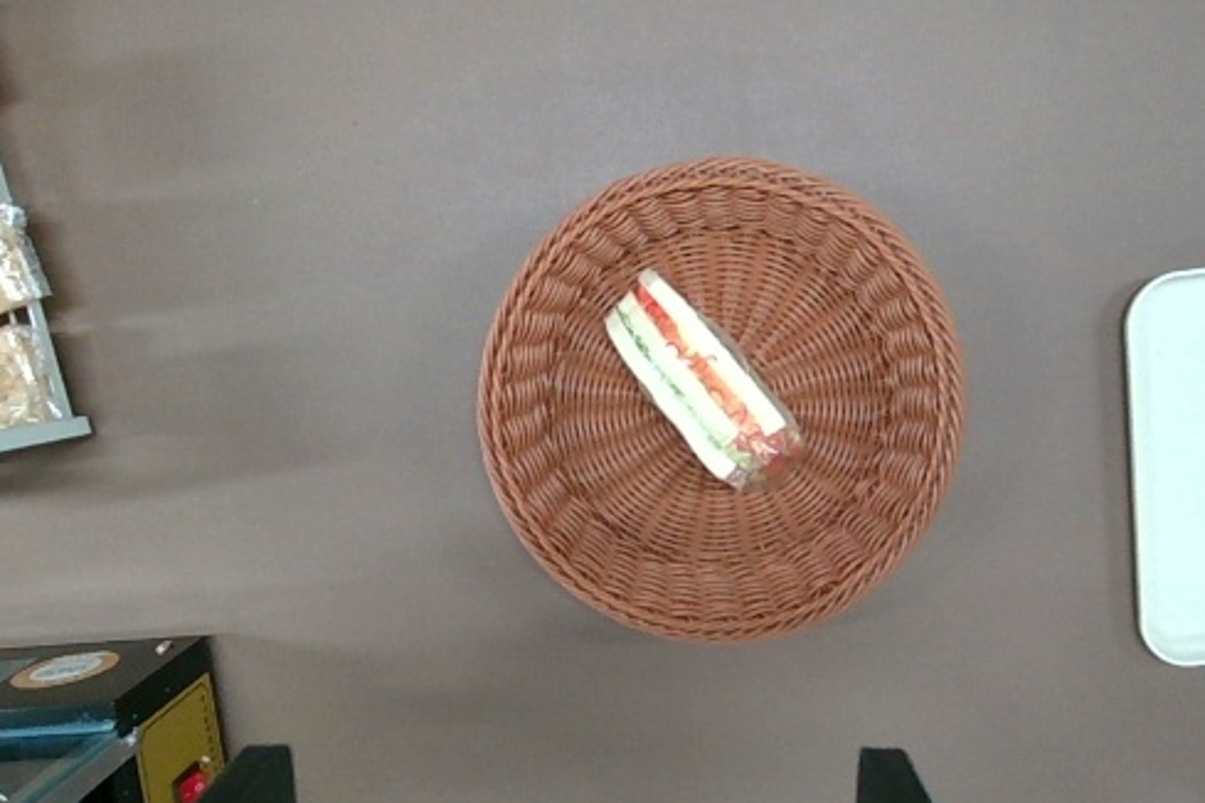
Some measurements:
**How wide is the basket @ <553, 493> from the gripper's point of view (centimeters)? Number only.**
29.0

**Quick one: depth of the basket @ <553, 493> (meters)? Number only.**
0.618

